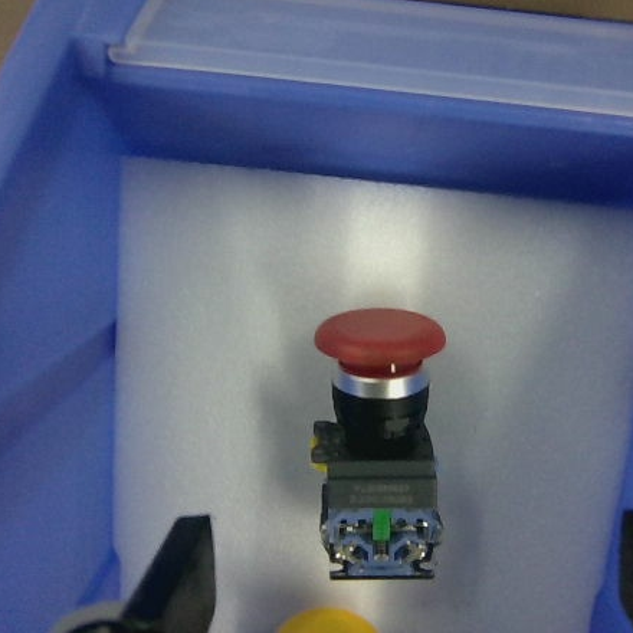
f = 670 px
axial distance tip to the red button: 31 millimeters
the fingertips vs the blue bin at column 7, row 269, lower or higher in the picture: Lower
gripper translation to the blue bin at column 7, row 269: Left: 90 millimeters; up: 63 millimeters; back: 6 millimeters
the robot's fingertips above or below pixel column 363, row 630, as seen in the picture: Above
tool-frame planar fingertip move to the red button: Left: 7 millimeters; up: 39 millimeters
